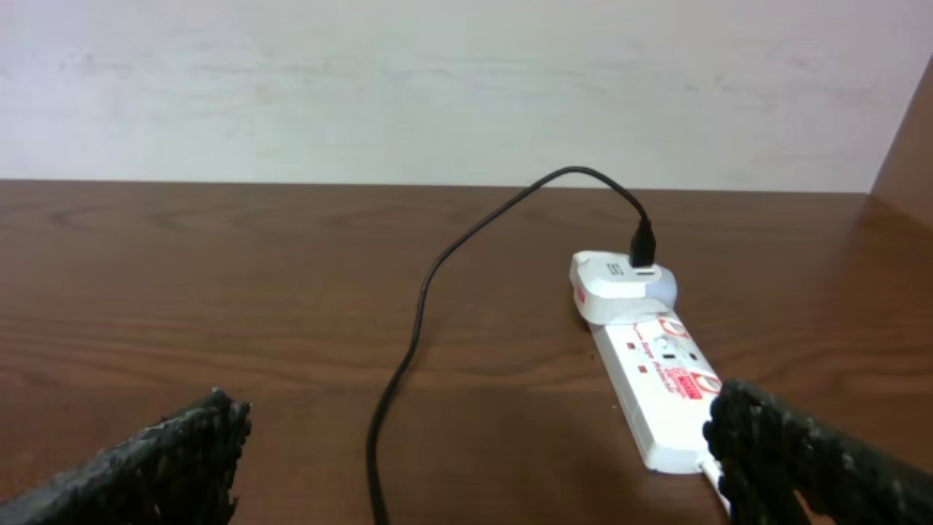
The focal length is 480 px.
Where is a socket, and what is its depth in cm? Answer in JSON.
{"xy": [664, 382], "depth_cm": 29.4}
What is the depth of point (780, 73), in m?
0.56
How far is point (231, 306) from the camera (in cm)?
39.0
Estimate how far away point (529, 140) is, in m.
0.60
